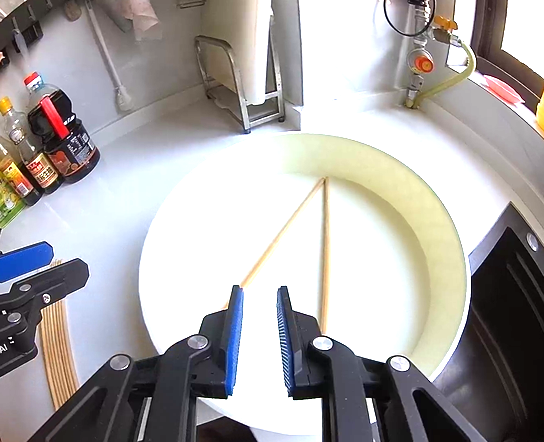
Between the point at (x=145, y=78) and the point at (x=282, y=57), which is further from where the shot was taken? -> point at (x=145, y=78)
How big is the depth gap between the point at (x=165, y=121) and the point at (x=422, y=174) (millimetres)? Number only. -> 150
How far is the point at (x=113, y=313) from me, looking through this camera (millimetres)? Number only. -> 242
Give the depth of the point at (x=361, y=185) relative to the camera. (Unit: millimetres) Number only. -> 297
